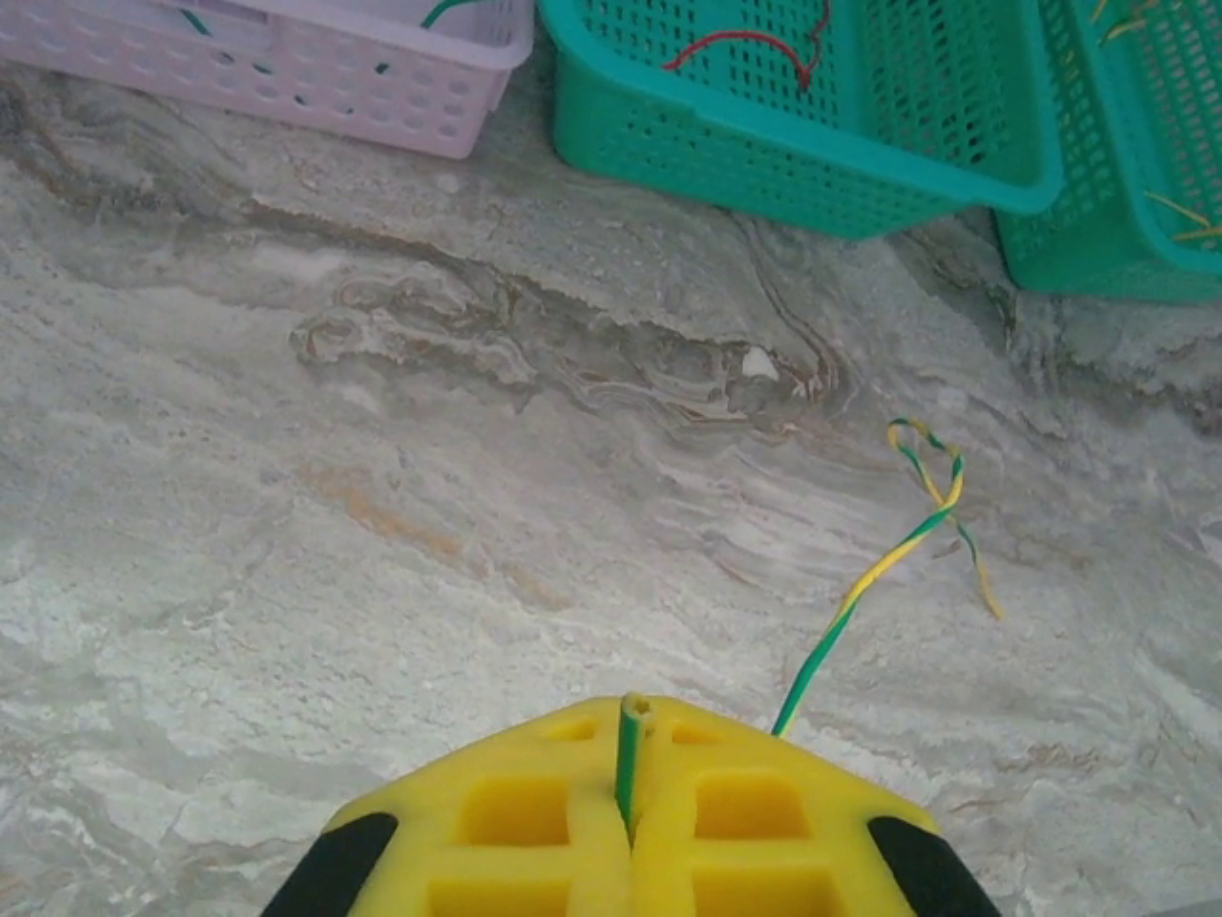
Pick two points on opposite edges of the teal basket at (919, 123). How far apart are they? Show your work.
Real size ≈ 24.5 cm
Edge pixels: (556, 119), (1053, 119)
Apparent size = 1053 - 556 = 497 px
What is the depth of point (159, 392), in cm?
28.6
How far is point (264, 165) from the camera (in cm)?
32.2
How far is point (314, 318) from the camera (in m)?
0.315
